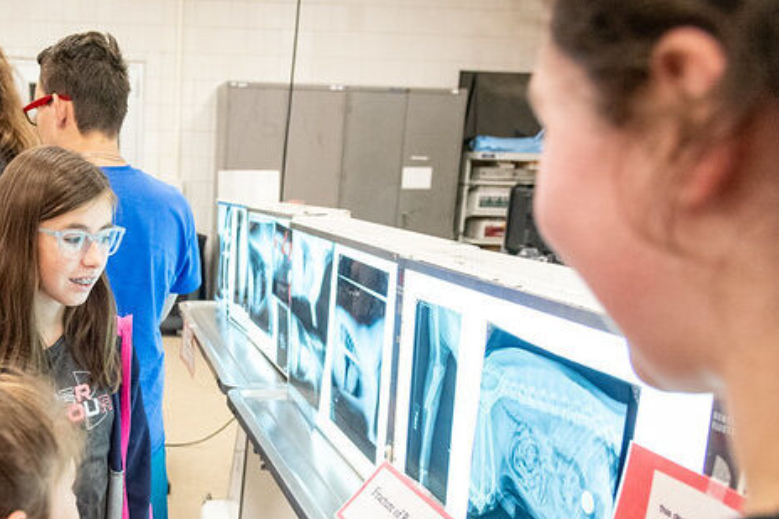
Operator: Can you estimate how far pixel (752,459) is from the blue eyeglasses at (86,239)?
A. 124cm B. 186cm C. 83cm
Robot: A. 124cm
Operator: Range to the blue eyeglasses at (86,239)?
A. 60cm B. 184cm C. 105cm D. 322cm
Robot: B. 184cm
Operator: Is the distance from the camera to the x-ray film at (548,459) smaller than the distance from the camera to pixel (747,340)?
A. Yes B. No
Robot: B. No
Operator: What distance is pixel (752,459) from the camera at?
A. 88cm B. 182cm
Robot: A. 88cm
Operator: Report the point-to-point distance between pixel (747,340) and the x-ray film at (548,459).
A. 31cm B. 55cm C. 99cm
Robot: B. 55cm
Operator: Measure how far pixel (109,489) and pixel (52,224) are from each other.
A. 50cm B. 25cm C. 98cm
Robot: A. 50cm
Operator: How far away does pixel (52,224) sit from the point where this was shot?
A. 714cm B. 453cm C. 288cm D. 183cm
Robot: D. 183cm
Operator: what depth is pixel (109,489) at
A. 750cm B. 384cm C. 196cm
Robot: C. 196cm
